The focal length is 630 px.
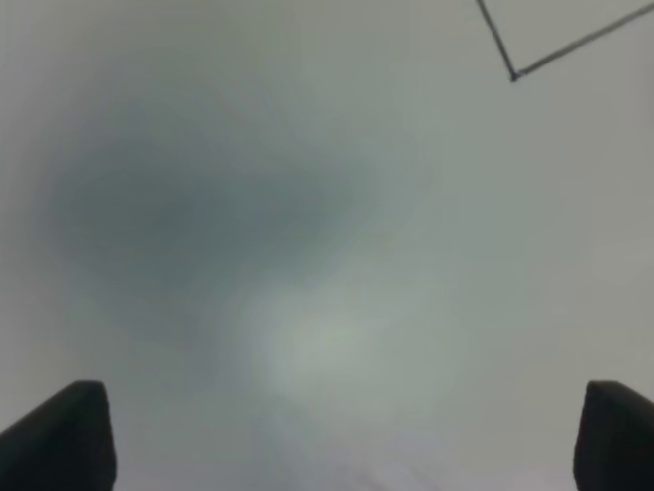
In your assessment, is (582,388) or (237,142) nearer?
(237,142)

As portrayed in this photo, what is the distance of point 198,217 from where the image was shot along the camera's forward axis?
0.294m

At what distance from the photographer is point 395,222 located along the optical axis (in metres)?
0.308

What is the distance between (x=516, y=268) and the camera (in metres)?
0.321

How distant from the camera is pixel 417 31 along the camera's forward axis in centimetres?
29.6

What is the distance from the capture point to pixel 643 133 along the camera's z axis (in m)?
0.319

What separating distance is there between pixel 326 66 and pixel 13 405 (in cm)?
21.3

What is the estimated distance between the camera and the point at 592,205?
0.321 m

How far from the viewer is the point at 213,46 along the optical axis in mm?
284

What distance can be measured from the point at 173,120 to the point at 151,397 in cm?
13.0

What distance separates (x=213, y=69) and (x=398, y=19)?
8.9 centimetres

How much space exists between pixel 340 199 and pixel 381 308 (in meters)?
0.058

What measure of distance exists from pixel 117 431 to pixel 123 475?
22mm

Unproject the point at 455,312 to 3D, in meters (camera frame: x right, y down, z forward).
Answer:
(0.066, 0.034, 0.319)

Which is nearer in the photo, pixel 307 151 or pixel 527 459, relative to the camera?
pixel 307 151

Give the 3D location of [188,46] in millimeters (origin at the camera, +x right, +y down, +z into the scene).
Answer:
(-62, -89, 283)

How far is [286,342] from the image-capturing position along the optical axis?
0.308 metres

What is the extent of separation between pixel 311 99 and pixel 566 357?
18.8cm

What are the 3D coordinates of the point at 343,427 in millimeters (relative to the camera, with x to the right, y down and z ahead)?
(8, 92, 318)

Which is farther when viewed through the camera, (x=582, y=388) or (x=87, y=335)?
(x=582, y=388)

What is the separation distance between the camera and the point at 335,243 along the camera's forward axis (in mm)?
305
